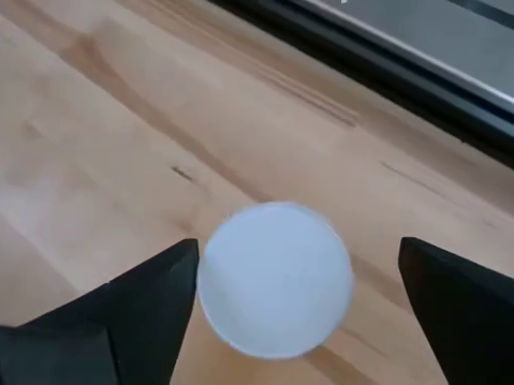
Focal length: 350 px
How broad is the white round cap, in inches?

~1.8 inches.

